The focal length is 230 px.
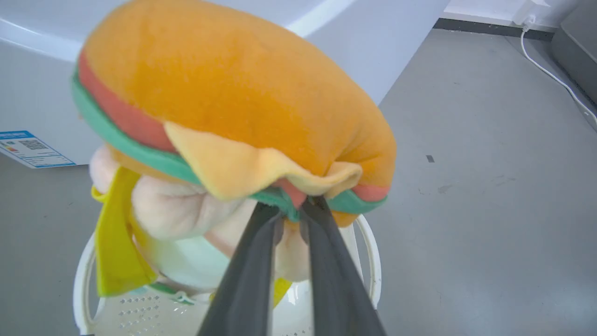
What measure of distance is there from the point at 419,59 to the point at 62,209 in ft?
3.27

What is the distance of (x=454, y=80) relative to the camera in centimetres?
72.7

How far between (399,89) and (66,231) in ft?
2.69

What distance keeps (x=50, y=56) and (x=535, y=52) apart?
1491mm

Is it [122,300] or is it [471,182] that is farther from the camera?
[471,182]

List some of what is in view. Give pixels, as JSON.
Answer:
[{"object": "plush toy", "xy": [233, 93]}]

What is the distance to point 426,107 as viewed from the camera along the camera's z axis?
646 mm

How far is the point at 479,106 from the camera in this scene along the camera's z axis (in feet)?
2.24

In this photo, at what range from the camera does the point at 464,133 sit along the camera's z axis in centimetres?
62.2

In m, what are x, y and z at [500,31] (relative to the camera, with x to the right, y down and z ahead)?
(0.867, -0.553, 0.909)

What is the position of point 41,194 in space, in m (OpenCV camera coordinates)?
(-0.461, 0.059, 0.391)

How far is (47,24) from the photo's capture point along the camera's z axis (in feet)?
0.68

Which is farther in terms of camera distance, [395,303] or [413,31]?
[395,303]

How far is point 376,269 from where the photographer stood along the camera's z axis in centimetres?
25.1

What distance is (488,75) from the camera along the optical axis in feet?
2.52

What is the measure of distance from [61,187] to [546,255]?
3.319 feet

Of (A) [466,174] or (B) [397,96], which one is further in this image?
(B) [397,96]

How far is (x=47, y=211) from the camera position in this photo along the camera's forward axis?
14.93 inches
